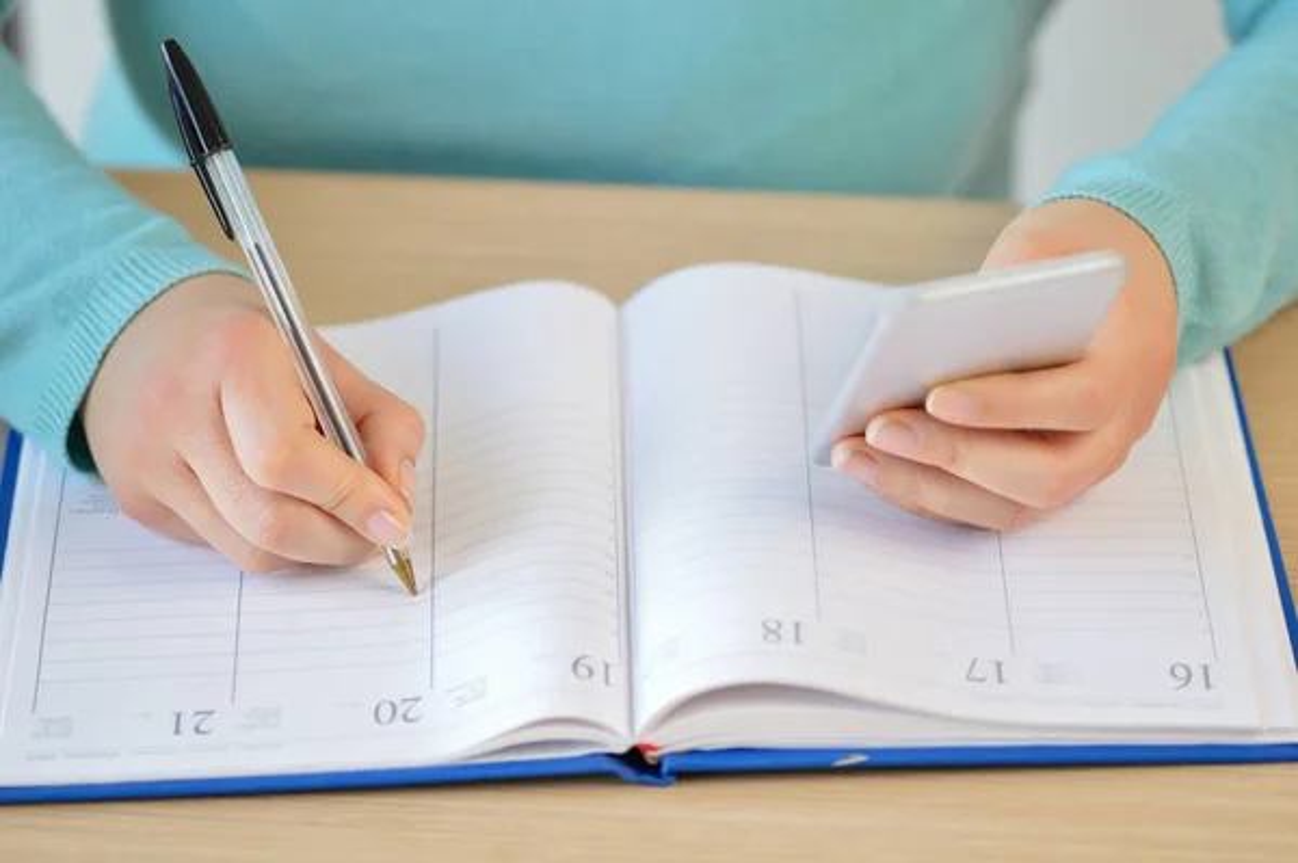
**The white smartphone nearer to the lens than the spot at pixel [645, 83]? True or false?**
True.

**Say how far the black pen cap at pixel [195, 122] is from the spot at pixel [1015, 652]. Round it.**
As the crow flies, the black pen cap at pixel [195, 122] to the spot at pixel [1015, 652] is 24 centimetres.

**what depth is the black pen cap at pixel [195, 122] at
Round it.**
From the viewpoint of this photo, the black pen cap at pixel [195, 122] is 54 centimetres away.

